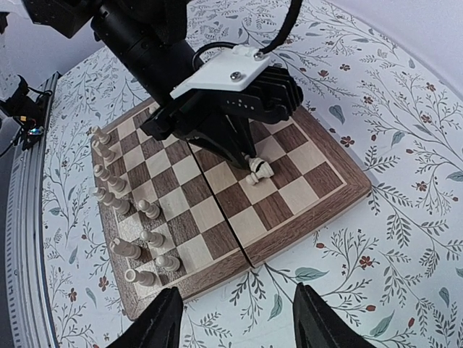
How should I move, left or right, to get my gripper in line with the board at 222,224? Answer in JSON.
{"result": "left"}
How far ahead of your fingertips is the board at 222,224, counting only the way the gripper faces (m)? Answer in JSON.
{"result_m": 0.131}
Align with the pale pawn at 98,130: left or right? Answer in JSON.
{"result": "left"}
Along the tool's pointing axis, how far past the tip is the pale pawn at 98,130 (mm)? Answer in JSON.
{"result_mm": 249}
